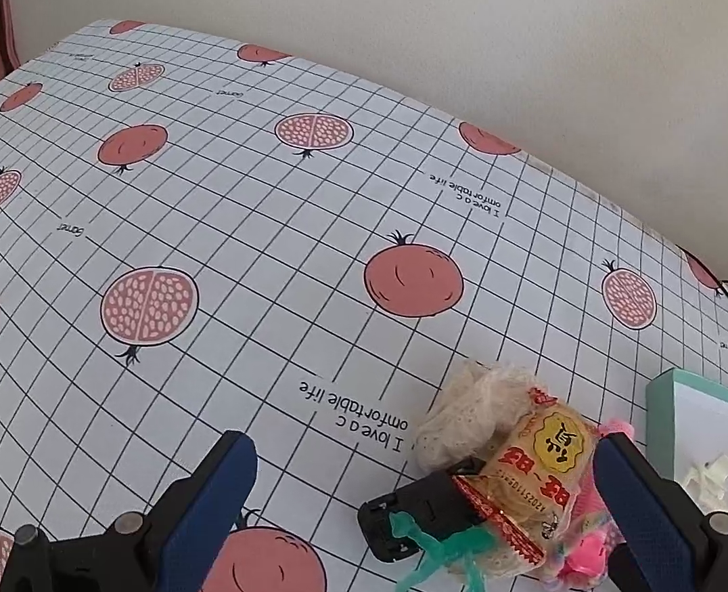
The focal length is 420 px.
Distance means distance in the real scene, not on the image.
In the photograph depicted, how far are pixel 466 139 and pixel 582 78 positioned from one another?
0.160 meters

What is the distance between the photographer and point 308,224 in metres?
0.301

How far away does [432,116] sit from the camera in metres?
0.401

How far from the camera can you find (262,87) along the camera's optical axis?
395 millimetres

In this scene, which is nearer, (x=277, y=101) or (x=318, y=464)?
(x=318, y=464)

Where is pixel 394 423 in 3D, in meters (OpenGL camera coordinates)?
(0.016, -0.073, -0.231)

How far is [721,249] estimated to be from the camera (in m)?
0.393

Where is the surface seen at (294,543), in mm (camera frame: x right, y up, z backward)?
(-40, -127, -188)

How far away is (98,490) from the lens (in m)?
0.183

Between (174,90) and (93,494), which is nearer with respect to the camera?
(93,494)

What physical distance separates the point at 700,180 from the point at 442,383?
16.28 inches

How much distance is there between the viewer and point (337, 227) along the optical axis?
30.3cm

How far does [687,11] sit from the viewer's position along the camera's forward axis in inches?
9.62

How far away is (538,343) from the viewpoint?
274 millimetres

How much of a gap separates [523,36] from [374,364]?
38.5 centimetres

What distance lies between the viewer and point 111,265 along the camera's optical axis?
0.260 meters

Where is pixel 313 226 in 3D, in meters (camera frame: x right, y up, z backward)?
(-0.037, 0.051, -0.301)

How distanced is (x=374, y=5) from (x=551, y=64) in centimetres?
22.3

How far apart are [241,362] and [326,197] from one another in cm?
14.7

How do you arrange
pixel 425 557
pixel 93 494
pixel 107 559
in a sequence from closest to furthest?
pixel 107 559 < pixel 425 557 < pixel 93 494

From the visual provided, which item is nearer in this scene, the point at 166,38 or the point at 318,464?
the point at 318,464

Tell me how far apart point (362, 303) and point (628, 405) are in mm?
210

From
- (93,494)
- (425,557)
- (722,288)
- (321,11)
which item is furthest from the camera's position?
(321,11)
